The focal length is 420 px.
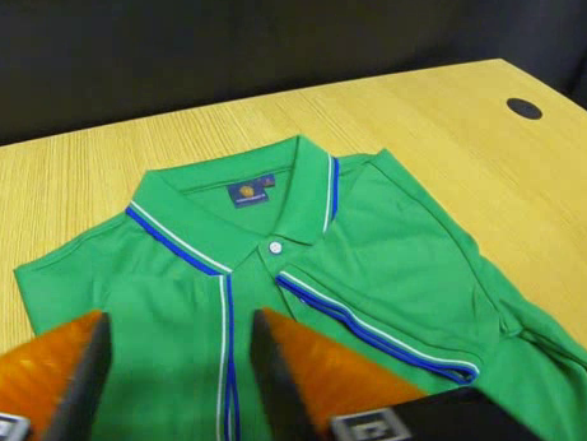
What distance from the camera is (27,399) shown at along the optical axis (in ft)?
0.268

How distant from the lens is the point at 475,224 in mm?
301

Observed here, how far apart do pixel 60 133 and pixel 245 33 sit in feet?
0.740

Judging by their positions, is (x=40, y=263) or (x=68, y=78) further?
(x=68, y=78)

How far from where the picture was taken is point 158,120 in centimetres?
37.9

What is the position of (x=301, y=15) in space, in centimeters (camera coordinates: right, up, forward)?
(1.8, 23.5, 37.4)

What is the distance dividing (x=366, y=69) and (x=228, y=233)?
31.2 centimetres

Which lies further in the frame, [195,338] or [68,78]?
[68,78]

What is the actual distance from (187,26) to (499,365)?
1.300 feet

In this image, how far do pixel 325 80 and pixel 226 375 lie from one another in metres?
0.379

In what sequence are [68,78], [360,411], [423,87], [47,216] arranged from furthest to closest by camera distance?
1. [423,87]
2. [68,78]
3. [47,216]
4. [360,411]

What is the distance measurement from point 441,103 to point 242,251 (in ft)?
1.032

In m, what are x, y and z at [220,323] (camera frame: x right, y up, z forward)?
(-0.040, -0.071, 0.236)

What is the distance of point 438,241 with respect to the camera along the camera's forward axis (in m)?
0.277

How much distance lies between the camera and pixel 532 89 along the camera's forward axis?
50.0 cm

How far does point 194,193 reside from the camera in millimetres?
310

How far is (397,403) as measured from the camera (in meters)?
0.100

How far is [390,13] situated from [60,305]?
1.506 feet

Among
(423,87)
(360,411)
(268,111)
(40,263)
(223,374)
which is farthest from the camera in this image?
(423,87)

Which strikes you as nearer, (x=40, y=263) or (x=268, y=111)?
(x=40, y=263)

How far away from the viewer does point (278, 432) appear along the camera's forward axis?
0.111 m

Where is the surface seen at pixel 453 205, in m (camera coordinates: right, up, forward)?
(0.132, 0.009, 0.316)

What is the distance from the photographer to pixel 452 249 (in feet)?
0.895
